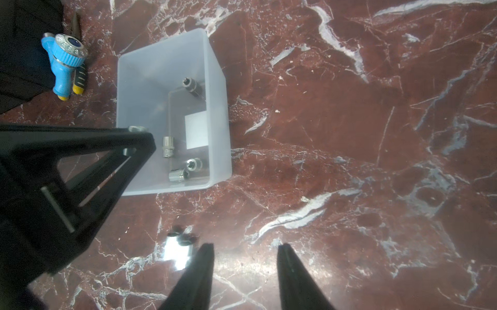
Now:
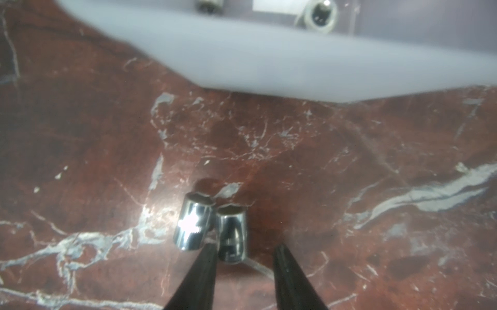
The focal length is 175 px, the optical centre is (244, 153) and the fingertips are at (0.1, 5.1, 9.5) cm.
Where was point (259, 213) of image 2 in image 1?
[202, 239]
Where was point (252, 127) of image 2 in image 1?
[194, 197]
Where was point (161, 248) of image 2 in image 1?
[163, 262]
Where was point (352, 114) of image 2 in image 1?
[237, 182]
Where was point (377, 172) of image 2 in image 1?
[256, 209]
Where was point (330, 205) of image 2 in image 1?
[235, 231]
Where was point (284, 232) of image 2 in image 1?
[216, 249]
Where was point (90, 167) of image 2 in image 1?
[136, 226]
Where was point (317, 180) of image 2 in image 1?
[226, 218]
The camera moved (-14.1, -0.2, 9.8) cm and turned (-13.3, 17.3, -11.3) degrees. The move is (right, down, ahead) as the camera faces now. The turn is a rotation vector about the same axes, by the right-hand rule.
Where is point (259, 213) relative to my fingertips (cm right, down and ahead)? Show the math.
In image 1: (202, 239)
Lens distortion: small
With the camera's turn undone = (202, 239) rotated by (13.3, -17.3, 11.3) degrees = (132, 186)
Parallax in x = 132 − 259 = -127 px
Pixels from centre = 132 − 244 = -112 px
Depth = (focal length × move right − pixels from centre × move ahead) / parallax = (175 × (-14.1) − (-112) × 9.8) / (-127) = (-2467.5 − (-1097.6)) / (-127) = -1369.9 / (-127) = 10.8 cm
Right of the camera ≈ 0.9 cm
Down from the camera ≈ 3.5 cm
From the fingertips = (right, down, depth) − fingertips = (0.9, 3.5, 10.8) − (0.1, 5.1, 9.5) = (0.8, -1.6, 1.3) cm
Would closing now pinch that exact spot? no
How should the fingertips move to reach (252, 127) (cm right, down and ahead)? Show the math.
In image 1: (194, 197)
Lens distortion: small
With the camera's turn undone = (194, 197) rotated by (13.3, -17.3, 11.3) degrees = (127, 141)
Parallax in x = 127 − 252 = -125 px
Pixels from centre = 127 − 244 = -117 px
Depth = (focal length × move right − pixels from centre × move ahead) / parallax = (175 × (-14.1) − (-117) × 9.8) / (-125) = (-2467.5 − (-1146.6)) / (-125) = -1320.9 / (-125) = 10.6 cm
Right of the camera ≈ 0.5 cm
Down from the camera ≈ -1.4 cm
From the fingertips = (right, down, depth) − fingertips = (0.5, -1.4, 10.6) − (0.1, 5.1, 9.5) = (0.4, -6.5, 1.1) cm
Would closing now pinch that exact spot? no
